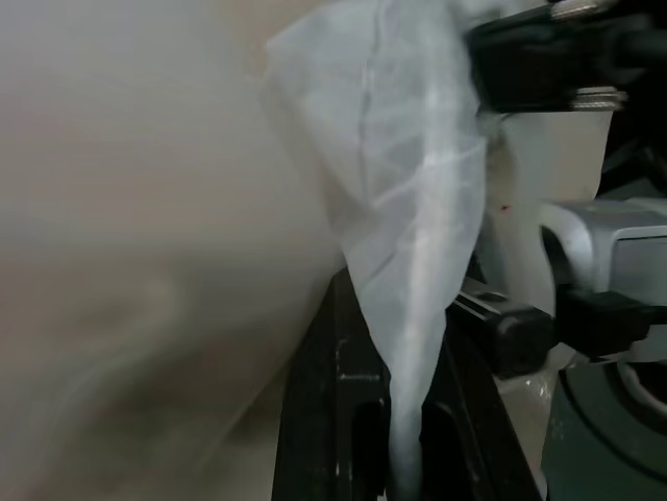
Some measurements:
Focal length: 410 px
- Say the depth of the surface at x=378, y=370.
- 0.059 m, roughly.
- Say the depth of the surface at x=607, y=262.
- 0.118 m, roughly.
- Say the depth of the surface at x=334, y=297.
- 0.071 m, roughly.
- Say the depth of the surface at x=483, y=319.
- 0.069 m, roughly.
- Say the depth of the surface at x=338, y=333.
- 0.062 m, roughly.
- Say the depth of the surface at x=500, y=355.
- 0.066 m, roughly.
